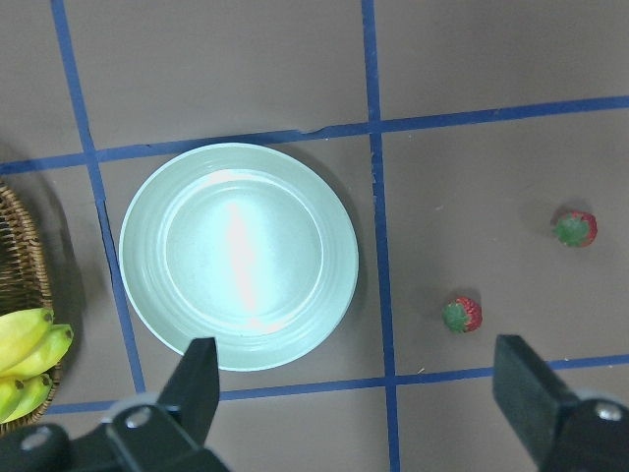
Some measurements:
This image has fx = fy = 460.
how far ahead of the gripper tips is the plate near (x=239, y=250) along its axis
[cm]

23.9

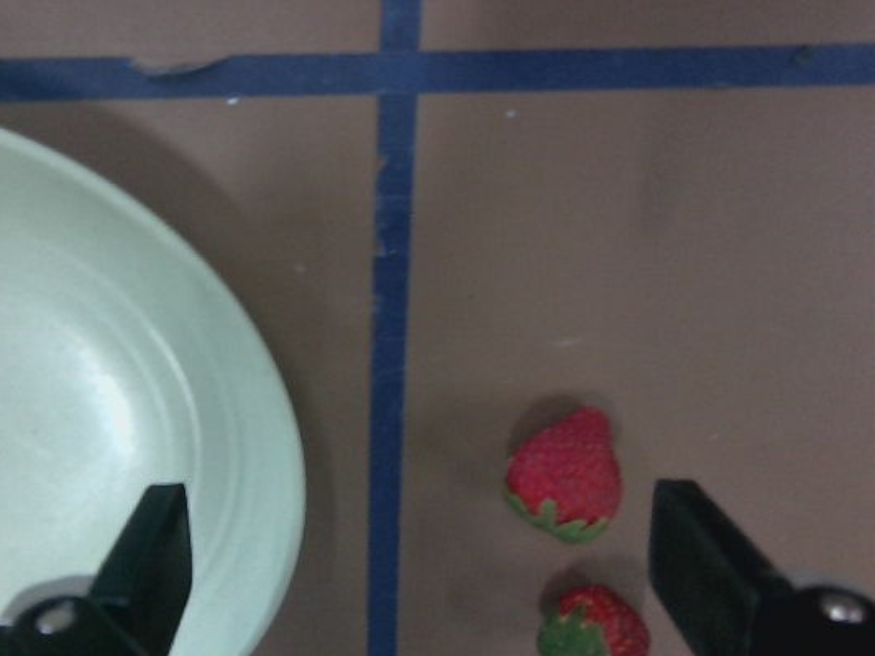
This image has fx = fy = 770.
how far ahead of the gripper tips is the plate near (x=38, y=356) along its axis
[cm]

4.5

